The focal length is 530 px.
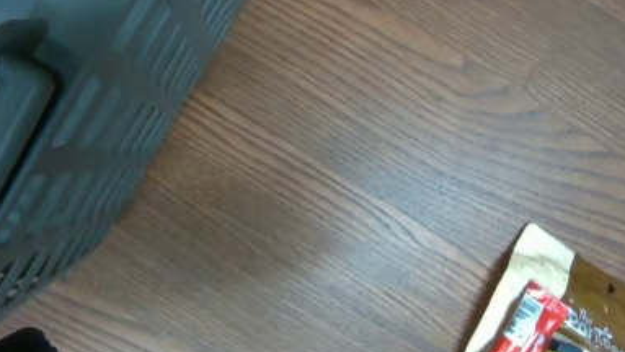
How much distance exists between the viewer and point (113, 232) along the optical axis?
37.8 centimetres

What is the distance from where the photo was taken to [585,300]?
37.2cm

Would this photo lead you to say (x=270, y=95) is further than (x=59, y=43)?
Yes

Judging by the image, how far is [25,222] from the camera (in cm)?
17.5

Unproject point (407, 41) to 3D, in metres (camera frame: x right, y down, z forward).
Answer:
(0.070, -0.099, 0.387)

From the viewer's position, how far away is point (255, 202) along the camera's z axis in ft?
1.252

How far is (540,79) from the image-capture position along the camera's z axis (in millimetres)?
390

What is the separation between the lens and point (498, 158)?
0.388 meters

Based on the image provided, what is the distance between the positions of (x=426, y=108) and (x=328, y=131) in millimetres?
74

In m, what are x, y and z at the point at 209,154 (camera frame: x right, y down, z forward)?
(-0.073, -0.016, 0.381)

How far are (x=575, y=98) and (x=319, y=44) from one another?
0.197 m

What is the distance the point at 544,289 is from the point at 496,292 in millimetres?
33

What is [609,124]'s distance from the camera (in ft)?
1.283

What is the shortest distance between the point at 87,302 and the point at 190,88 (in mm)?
168

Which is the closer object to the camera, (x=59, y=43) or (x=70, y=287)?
(x=59, y=43)

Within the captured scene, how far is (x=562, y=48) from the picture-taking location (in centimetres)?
39.1

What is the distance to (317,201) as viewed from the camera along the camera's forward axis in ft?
1.257

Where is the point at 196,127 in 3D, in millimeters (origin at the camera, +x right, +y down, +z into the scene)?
(-82, -34, 381)

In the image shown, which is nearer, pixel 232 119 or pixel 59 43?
pixel 59 43

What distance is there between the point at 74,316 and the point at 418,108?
11.29 inches

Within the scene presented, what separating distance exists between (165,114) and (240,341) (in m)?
0.172
